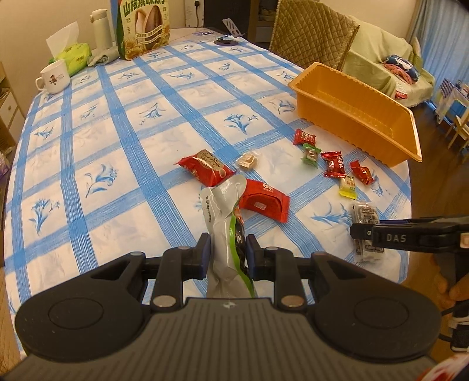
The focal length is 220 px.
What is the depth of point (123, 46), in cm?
50.2
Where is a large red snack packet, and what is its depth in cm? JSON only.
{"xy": [259, 197], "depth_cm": 24.4}
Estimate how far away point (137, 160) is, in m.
0.30
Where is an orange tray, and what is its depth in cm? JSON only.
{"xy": [344, 114], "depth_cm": 30.0}
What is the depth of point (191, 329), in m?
0.05
